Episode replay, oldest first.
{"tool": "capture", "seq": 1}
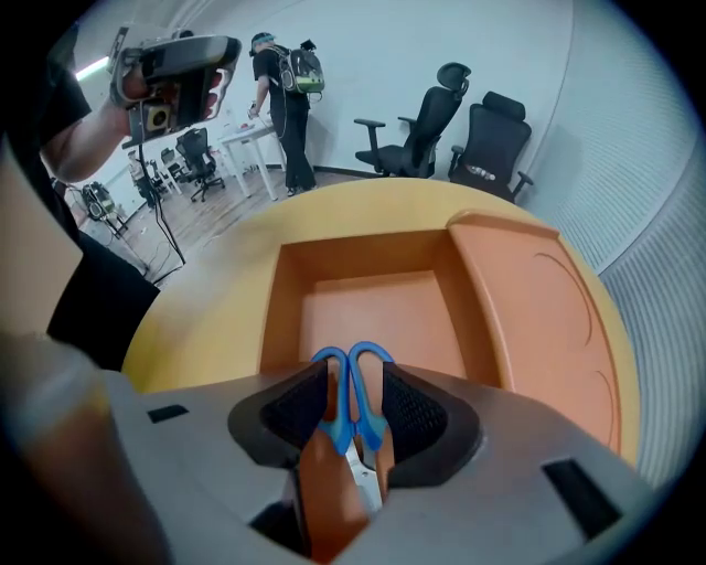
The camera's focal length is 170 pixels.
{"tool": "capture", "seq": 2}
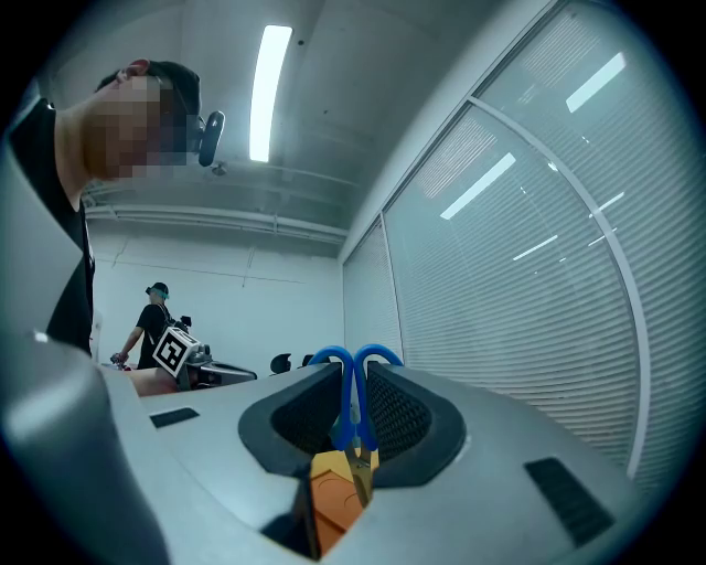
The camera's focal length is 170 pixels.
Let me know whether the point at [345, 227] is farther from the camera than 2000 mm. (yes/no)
Yes
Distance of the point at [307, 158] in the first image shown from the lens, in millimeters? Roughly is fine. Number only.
1830
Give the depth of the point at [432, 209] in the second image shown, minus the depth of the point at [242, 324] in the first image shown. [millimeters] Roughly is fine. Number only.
761
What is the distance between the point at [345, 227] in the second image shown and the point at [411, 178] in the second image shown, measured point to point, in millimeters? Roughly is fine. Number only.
1494
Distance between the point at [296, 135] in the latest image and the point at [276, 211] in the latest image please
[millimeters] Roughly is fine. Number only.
1148
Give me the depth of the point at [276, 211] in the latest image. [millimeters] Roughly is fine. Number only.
2359
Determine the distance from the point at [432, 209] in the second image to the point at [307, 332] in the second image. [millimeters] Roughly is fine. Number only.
1970
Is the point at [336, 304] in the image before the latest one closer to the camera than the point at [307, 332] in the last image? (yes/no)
Yes
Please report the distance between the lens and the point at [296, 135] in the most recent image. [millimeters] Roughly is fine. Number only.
1651
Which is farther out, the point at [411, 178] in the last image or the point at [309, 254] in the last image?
point at [309, 254] in the last image
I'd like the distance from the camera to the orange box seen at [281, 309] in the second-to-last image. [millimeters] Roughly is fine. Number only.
122
